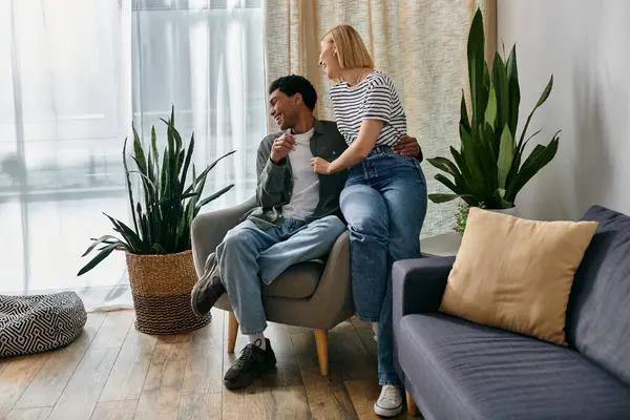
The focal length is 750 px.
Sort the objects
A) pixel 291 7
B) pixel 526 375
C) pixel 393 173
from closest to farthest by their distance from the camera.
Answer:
pixel 526 375, pixel 393 173, pixel 291 7

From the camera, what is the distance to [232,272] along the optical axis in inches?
115

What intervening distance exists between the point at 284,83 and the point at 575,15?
4.07 feet

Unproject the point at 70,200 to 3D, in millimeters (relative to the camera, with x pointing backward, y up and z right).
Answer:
(-4117, 54, -1334)

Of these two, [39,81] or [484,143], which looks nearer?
[484,143]

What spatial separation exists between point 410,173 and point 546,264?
3.15 ft

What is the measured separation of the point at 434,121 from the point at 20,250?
235cm

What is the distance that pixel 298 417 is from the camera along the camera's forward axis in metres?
2.63

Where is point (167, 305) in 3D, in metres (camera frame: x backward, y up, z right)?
(-3.59, -0.45, -0.70)

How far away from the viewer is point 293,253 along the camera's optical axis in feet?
9.58

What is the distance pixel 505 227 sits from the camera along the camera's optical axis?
7.81 ft

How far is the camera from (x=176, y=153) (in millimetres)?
3574

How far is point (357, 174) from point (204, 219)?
68 centimetres

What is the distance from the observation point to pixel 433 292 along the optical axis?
2514 millimetres

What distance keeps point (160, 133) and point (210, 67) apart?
452mm

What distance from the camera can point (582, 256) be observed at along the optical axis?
2230 mm

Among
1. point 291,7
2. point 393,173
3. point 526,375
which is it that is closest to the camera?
point 526,375

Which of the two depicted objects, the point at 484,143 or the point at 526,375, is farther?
the point at 484,143

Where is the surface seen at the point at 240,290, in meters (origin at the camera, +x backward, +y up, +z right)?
(-2.90, -0.31, -0.28)

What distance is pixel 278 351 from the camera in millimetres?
3326

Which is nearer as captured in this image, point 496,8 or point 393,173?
point 393,173

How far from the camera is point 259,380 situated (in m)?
2.99

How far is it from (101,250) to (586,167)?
2297mm
